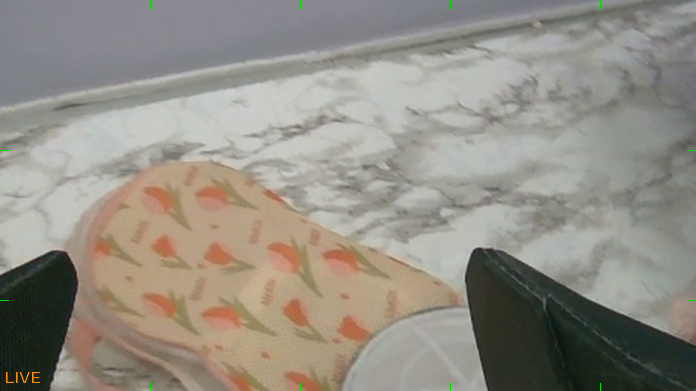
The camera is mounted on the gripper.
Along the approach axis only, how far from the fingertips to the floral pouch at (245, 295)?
0.161 metres
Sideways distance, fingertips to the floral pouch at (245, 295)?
left: 0.032 metres
